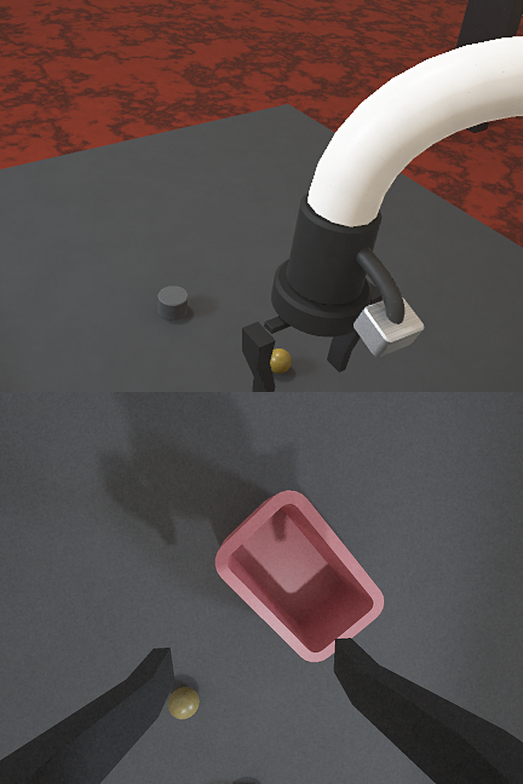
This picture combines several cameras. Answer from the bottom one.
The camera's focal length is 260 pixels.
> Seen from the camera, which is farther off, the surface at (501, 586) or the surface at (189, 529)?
surface at (501, 586)
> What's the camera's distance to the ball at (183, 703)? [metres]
0.236
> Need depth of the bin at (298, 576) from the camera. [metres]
0.235
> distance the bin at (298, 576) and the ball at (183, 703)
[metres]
0.156
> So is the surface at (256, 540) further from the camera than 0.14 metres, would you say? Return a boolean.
true
